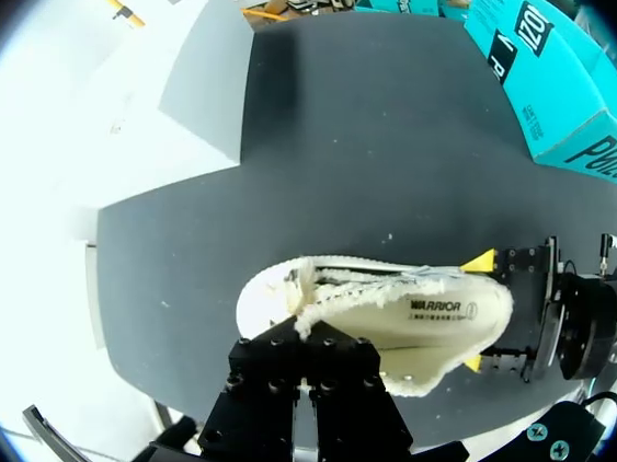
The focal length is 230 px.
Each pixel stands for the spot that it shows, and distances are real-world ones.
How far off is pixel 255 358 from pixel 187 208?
10.41 inches

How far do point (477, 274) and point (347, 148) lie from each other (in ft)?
0.610

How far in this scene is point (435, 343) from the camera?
17.2 cm

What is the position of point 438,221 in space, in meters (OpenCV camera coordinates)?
(0.135, -0.010, 0.213)

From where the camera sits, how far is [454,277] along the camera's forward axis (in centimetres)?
16.7

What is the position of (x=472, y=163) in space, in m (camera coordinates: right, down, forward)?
(0.188, -0.078, 0.208)

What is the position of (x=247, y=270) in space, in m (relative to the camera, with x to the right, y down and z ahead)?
(-0.069, 0.045, 0.254)

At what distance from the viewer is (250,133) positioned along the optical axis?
27.3 centimetres

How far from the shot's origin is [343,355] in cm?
7.9

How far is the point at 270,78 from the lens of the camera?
278mm

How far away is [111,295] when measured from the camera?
0.319 m

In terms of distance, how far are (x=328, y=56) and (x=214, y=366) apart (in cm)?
45.8

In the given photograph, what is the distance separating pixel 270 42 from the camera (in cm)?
29.0

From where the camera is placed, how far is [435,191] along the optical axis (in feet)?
0.711

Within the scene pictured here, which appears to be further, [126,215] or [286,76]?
[126,215]

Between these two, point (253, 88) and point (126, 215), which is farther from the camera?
point (126, 215)

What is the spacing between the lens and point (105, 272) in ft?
1.075

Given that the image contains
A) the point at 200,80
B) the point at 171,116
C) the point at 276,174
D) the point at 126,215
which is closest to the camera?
the point at 171,116

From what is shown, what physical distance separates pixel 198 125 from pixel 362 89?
0.647ft

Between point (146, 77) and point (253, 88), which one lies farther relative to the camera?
point (146, 77)

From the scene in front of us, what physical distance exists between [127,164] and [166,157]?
5.6 cm

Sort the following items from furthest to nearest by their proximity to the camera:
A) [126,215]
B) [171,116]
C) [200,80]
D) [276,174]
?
[126,215], [276,174], [200,80], [171,116]

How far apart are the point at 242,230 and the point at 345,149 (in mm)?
149
